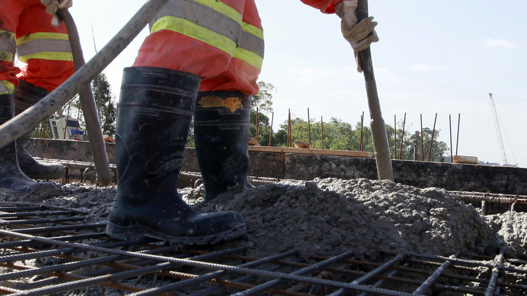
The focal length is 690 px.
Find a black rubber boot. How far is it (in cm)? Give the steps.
Position in the image: (159, 163)
Opposite edges: (144, 67), (172, 242)
Apparent size = √((172 - 144)² + (242 - 67)²) = 177 px
True size ≈ 35.2 cm
Distance = focal length · true size / apparent size = 690 · 35.2 / 177 = 137.2 cm
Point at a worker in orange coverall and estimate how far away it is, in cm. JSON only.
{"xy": [216, 2], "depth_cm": 141.7}
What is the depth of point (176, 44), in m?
1.369
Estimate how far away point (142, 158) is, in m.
1.365
